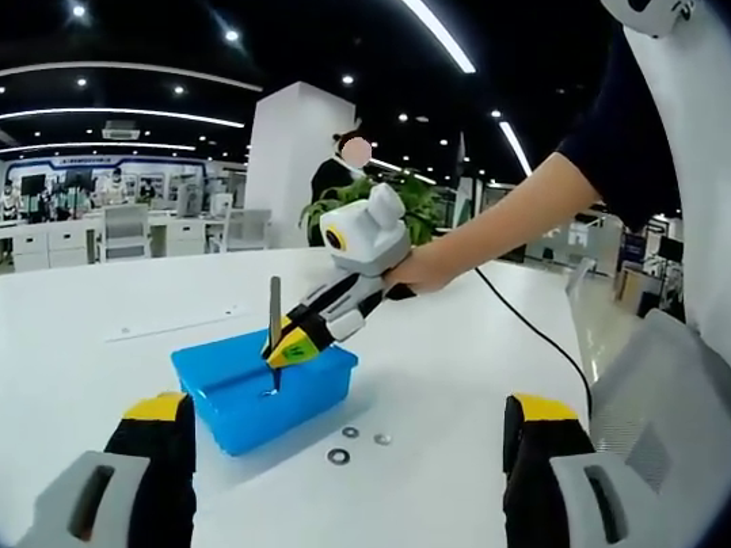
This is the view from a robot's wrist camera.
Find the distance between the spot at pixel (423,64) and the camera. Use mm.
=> 2714 millimetres
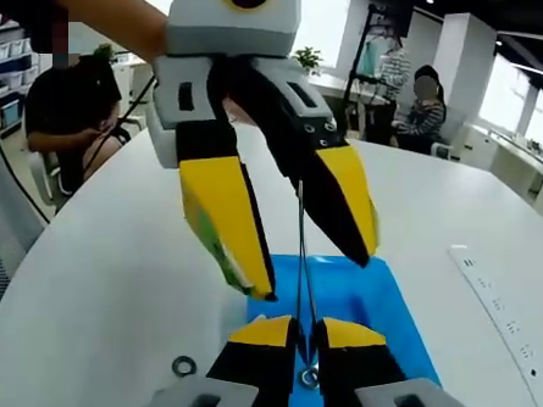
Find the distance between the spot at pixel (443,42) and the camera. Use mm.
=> 2889 millimetres
